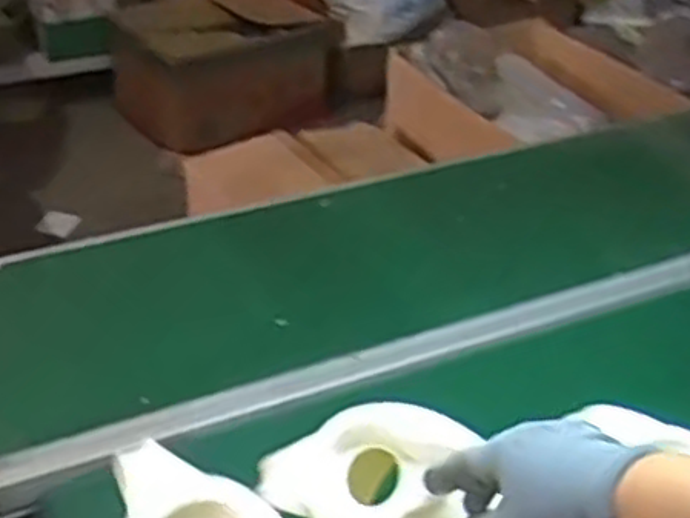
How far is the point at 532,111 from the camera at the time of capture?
198.6 cm

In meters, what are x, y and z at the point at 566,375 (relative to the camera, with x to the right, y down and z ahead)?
(0.254, 0.134, 1.101)

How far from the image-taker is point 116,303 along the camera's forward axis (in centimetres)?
116.3

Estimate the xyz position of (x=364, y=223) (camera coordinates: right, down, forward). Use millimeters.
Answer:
(27, -48, 1288)

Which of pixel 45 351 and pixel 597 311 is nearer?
pixel 597 311

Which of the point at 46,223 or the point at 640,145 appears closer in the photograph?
the point at 640,145

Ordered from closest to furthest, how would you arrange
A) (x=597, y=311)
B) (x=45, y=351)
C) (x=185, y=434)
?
(x=185, y=434) → (x=597, y=311) → (x=45, y=351)

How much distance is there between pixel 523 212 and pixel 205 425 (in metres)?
0.61

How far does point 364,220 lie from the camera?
1.29 metres

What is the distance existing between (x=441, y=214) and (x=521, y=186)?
11.8 centimetres

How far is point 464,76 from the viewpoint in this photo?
7.143 feet

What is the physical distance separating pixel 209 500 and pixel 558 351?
61.1 cm

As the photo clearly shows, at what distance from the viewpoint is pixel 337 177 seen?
1.76 meters

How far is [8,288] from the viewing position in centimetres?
113.4

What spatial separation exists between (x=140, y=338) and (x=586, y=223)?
0.63 meters

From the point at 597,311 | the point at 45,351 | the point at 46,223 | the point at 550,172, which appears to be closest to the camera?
the point at 597,311

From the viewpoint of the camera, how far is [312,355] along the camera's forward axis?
124.0cm

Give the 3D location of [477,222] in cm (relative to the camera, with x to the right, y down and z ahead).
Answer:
(18.2, -5.1, 131.4)

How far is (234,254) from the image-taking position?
46.18 inches

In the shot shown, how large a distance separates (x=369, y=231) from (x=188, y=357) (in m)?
0.30

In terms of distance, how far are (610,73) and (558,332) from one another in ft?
3.99

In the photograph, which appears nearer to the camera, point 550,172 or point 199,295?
point 199,295

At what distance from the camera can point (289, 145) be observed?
1776 mm
